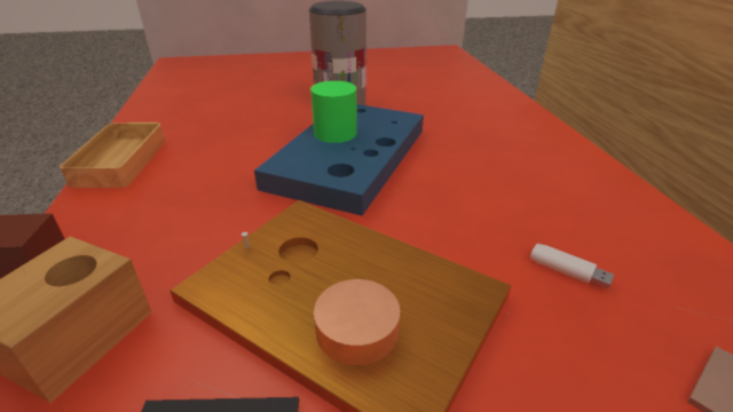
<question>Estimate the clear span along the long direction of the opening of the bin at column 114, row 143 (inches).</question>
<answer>3.8</answer>
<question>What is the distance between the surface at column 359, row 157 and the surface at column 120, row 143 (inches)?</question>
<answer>10.5</answer>
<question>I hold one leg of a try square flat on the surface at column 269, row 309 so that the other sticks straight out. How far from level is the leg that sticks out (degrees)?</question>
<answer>90</answer>
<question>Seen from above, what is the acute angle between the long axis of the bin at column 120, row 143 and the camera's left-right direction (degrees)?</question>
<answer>89</answer>
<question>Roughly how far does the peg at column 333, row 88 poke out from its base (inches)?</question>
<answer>1.9</answer>
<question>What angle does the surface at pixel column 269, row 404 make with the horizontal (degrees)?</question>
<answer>0</answer>
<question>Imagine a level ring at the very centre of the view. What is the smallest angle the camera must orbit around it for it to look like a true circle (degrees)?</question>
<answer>56</answer>
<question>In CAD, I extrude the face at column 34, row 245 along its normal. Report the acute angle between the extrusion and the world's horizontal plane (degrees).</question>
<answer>0</answer>
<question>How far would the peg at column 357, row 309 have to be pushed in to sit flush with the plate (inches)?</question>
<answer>0.7</answer>
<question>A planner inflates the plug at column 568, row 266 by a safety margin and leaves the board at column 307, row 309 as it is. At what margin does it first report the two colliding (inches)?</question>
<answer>1.6</answer>
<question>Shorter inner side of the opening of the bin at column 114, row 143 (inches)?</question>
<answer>2.1</answer>
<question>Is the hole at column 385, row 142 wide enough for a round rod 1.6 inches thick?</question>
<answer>Nope</answer>
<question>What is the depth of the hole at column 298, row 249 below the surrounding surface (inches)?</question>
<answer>0.3</answer>
